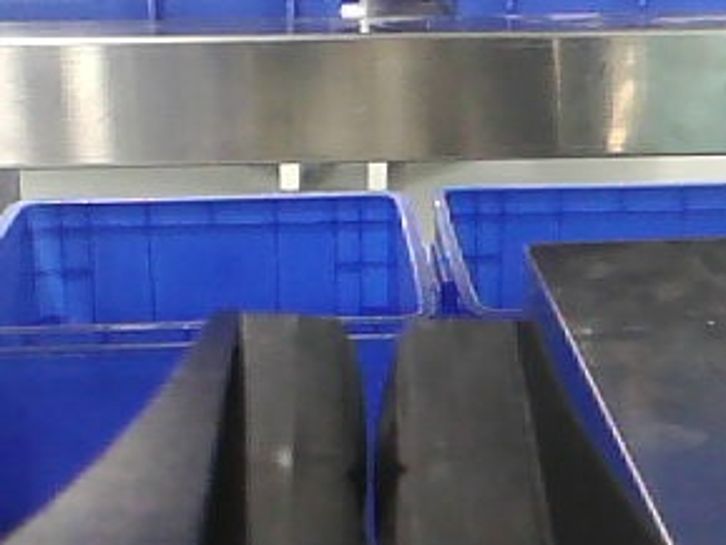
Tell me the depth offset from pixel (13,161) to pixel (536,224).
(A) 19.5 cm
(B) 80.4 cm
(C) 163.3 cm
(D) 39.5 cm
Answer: (B) 80.4 cm
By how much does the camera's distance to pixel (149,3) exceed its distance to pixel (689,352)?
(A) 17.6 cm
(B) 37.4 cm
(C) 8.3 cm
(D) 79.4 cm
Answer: (C) 8.3 cm
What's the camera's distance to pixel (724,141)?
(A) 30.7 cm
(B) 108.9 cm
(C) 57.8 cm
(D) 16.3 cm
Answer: (C) 57.8 cm
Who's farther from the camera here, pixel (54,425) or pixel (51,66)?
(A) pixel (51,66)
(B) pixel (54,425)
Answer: (B) pixel (54,425)
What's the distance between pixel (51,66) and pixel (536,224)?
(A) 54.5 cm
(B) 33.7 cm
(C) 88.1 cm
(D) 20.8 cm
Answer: (C) 88.1 cm
